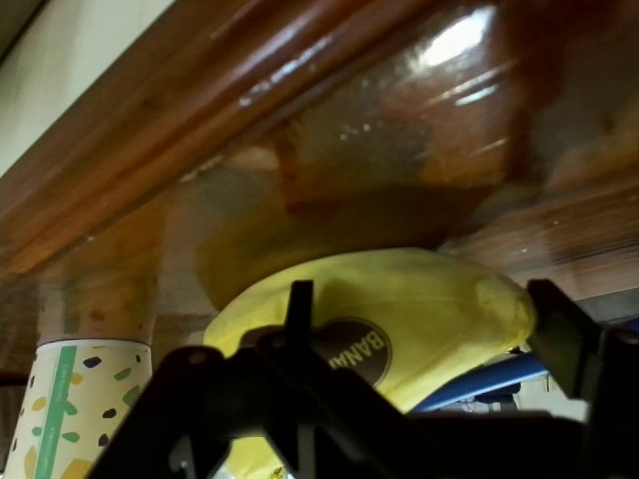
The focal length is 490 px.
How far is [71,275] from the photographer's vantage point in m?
0.176

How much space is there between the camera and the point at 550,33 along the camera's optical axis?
83 millimetres

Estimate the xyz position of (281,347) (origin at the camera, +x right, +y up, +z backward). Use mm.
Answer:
(-9, -26, -117)

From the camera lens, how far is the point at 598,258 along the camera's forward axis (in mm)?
212

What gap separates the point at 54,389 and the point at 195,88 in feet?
0.701

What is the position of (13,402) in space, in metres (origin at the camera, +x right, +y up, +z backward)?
(-0.216, -0.115, -0.350)

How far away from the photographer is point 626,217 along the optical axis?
16.8 centimetres

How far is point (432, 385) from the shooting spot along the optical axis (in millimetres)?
161

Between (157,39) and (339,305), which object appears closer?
(157,39)

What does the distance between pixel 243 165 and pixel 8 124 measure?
49.3 centimetres

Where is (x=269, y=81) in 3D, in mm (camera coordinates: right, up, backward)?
(-10, 31, -95)

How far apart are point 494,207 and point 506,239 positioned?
3.4 centimetres

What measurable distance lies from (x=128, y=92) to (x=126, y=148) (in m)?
0.014

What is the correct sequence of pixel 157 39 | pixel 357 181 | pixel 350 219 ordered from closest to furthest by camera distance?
1. pixel 157 39
2. pixel 357 181
3. pixel 350 219

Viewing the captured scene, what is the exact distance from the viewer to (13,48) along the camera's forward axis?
0.552 meters

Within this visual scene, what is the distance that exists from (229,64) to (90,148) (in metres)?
0.051

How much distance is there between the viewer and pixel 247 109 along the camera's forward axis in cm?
10.1

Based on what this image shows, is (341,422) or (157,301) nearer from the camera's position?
(341,422)

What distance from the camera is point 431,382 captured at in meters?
0.160

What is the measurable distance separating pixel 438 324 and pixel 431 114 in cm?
7.5

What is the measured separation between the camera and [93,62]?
0.384 metres

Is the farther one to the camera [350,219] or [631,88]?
[350,219]

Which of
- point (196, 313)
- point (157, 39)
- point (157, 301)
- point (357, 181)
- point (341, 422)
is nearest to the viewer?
point (341, 422)
